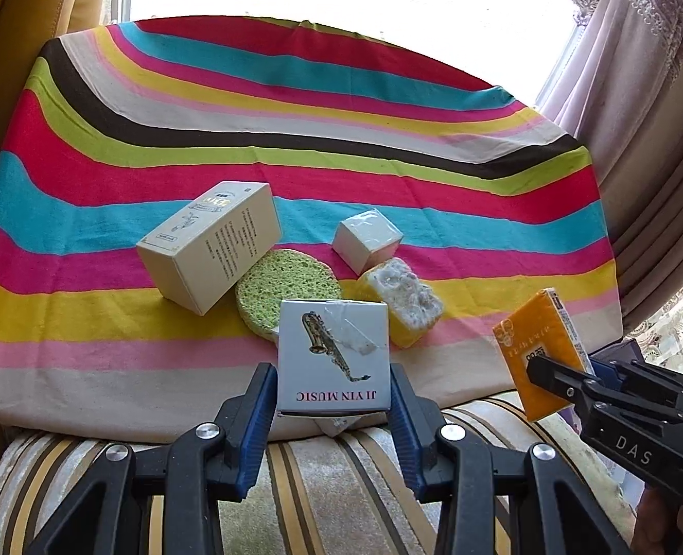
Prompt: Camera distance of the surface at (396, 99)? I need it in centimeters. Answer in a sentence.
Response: Looking through the camera, the surface at (396, 99) is about 56 cm away.

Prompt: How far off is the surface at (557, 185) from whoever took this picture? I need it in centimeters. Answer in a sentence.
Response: The surface at (557, 185) has a depth from the camera of 46 cm.

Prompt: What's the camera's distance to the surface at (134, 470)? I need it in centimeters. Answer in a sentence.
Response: The surface at (134, 470) lies at roughly 6 cm from the camera.

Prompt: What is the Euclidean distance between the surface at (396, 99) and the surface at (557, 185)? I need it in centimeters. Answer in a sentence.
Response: The surface at (396, 99) and the surface at (557, 185) sit about 35 cm from each other.

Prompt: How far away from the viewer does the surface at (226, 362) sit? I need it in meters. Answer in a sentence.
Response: From the lens, the surface at (226, 362) is about 0.20 m away.

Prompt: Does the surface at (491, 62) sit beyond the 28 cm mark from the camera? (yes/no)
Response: yes

